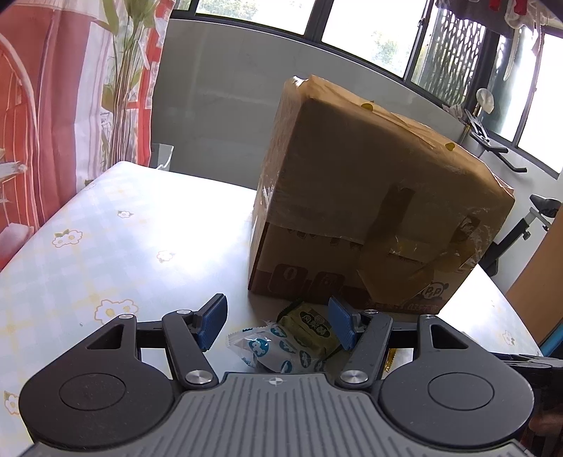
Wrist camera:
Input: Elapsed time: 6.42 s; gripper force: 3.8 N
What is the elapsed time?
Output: The elapsed time is 6.42 s.
Input: Let me know the depth of the white-and-blue candy packet at (278,350). [inches]
Output: 7.7
Input: Kindly provide the distance between the taped cardboard box at (369,197) and the white-and-blue candy packet at (278,350). [inches]
Output: 6.0
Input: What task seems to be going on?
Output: The gripper seems to be picking up small packets beside a cardboard box.
Input: Could you tell me how far apart the green snack packet at (310,329) and the table at (106,246) really are in inches?
Output: 10.3
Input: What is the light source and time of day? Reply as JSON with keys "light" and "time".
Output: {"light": "windows", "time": "day"}
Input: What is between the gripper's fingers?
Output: Small wrapped packets
